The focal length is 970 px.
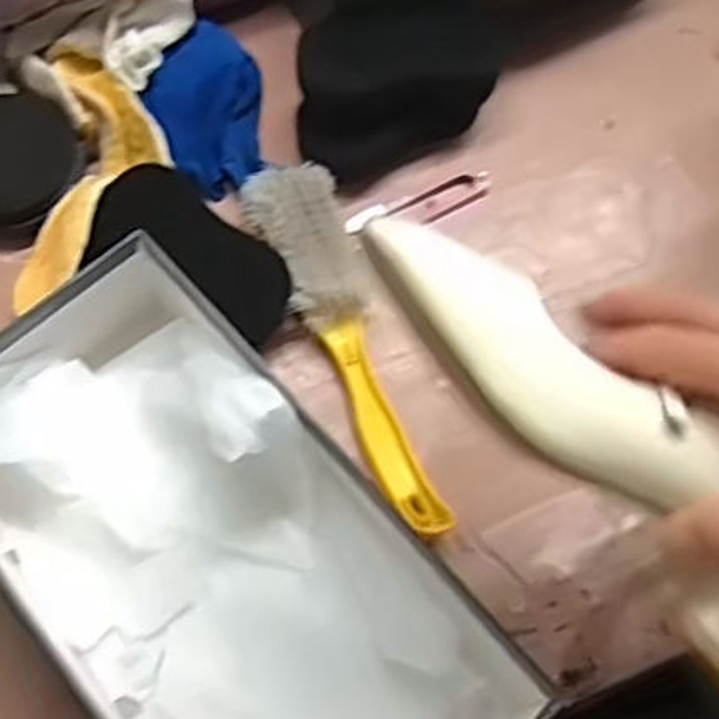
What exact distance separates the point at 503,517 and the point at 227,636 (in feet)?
0.53

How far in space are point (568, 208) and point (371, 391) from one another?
0.594 feet

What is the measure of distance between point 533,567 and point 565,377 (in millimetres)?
213

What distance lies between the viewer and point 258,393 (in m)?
0.45

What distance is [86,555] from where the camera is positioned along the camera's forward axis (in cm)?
49.2

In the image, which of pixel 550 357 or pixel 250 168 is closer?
pixel 550 357

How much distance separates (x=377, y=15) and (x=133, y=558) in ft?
1.14

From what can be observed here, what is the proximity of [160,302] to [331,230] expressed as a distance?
10.9 centimetres

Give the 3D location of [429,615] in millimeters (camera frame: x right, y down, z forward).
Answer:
(32, 120, 485)

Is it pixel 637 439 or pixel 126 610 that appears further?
pixel 126 610

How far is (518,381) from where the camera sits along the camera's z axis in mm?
353

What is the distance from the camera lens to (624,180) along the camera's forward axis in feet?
2.04

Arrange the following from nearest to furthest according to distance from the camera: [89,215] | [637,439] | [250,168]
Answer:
[637,439]
[89,215]
[250,168]

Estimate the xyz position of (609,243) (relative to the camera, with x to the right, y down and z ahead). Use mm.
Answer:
(153, -73, 624)

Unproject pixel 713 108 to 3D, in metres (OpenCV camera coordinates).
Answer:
(0.231, -0.167, 0.660)

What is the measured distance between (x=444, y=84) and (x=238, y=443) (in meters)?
0.28

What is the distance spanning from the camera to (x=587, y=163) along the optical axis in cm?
62.9

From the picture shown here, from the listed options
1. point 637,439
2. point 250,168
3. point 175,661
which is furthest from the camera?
point 250,168

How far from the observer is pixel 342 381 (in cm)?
56.6

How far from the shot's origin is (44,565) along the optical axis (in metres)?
0.49

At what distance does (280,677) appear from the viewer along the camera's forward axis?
1.625 feet

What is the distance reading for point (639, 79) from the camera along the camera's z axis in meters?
0.66

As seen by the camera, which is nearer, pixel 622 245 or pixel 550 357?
pixel 550 357
